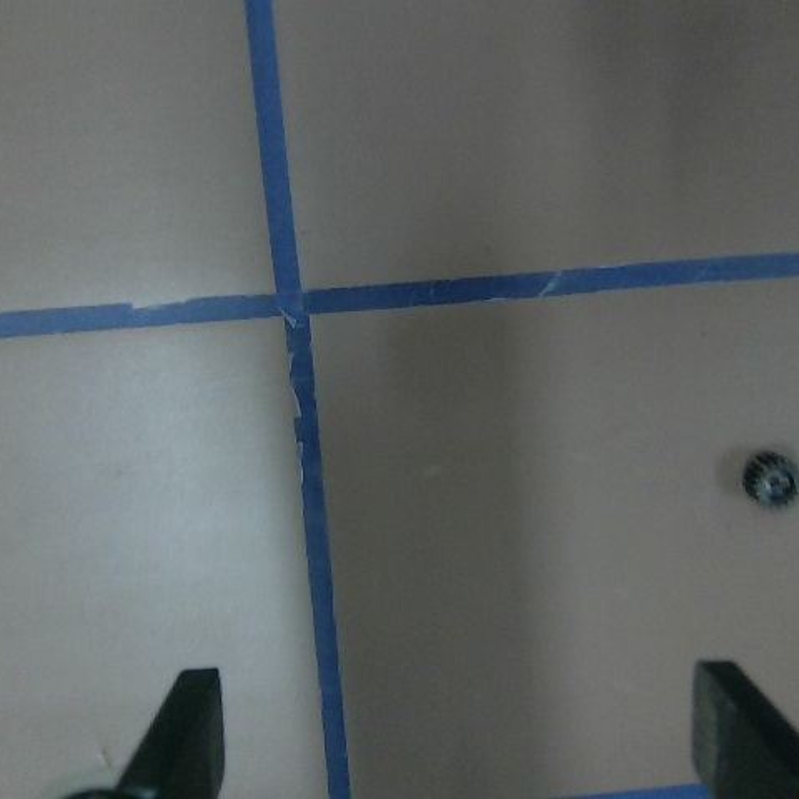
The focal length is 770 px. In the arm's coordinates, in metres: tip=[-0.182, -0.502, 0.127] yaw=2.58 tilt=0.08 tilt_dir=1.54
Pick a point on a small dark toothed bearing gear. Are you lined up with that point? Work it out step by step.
Small dark toothed bearing gear: at (771, 475)
Spot straight below the gripper: (408, 468)
Error right in the image: about 0.154 m
Error up in the image: about -0.007 m
Image right, in the arm's axes = (cos(yaw), sin(yaw)) = (cos(2.58), sin(2.58)) = (-0.846, 0.533)
Image up, in the arm's axes = (-sin(yaw), cos(yaw)) = (-0.533, -0.846)
Move = error right * image right + error up * image up = 0.154 * (-0.846, 0.533) + (-0.007) * (-0.533, -0.846) = (-0.127, 0.088) m
New position = tip + move = (-0.182, -0.502) + (-0.127, 0.088) = (-0.309, -0.414) m
Length of the move = sqrt((-0.127)^2 + 0.088^2) = 0.155 m
Lined up (within 0.02 m)? 0.155 >= 0.02, so no
